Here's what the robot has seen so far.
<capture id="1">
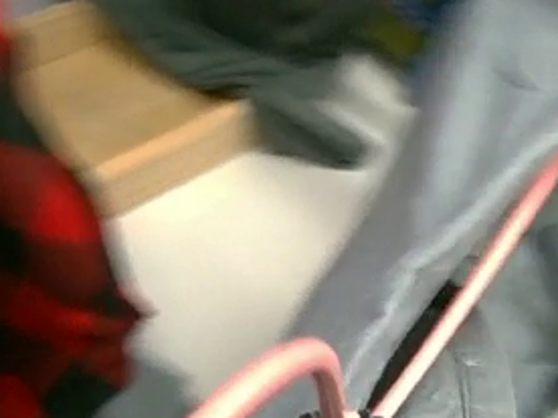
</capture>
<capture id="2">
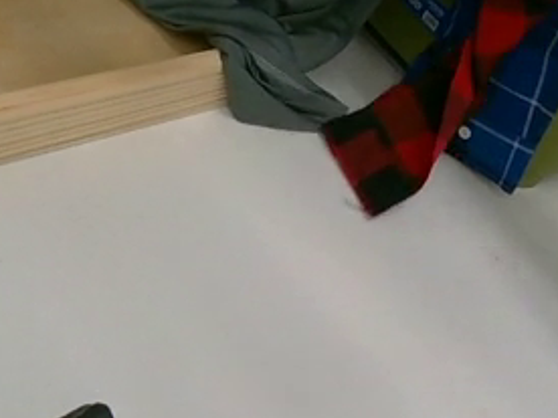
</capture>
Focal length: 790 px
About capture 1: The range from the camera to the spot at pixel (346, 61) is seventy-nine centimetres.
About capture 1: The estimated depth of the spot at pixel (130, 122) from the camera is eighty centimetres.
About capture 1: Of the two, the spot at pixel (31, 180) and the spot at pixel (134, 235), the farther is the spot at pixel (134, 235).
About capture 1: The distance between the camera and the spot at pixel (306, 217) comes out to seventy-three centimetres.
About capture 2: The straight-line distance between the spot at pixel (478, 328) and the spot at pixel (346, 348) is twelve centimetres.
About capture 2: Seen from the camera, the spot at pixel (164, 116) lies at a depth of sixty-six centimetres.
